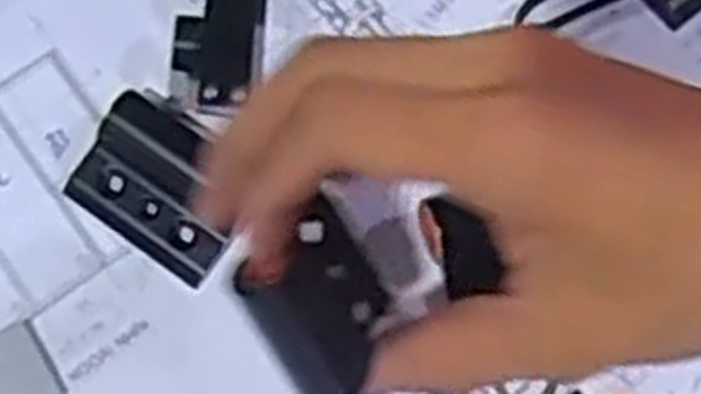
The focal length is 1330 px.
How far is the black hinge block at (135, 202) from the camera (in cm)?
41.8
